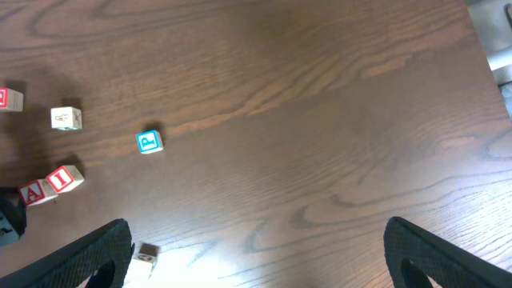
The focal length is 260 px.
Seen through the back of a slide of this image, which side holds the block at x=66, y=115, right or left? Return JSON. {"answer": "right"}
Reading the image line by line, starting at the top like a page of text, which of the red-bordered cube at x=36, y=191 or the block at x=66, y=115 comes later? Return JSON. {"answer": "the red-bordered cube"}
